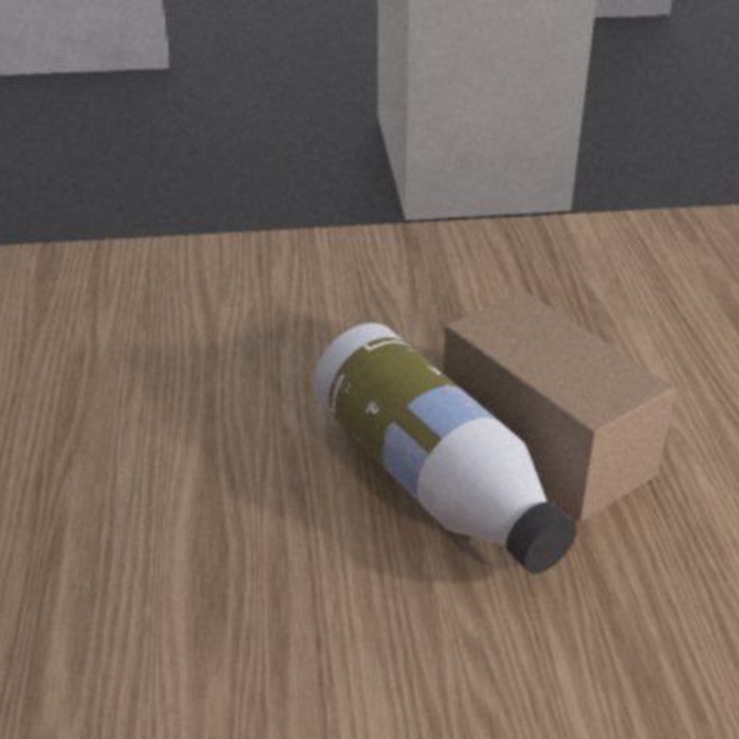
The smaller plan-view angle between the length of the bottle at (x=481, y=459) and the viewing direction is 33°.
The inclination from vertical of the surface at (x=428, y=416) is 68°.
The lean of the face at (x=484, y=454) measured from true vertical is 64°.
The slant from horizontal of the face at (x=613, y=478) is 90°.
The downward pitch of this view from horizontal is 37°.
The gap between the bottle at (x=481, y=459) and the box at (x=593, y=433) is 0.009m.
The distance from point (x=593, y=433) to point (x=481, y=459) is 0.053m.
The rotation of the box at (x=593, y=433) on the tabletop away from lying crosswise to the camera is 54°.
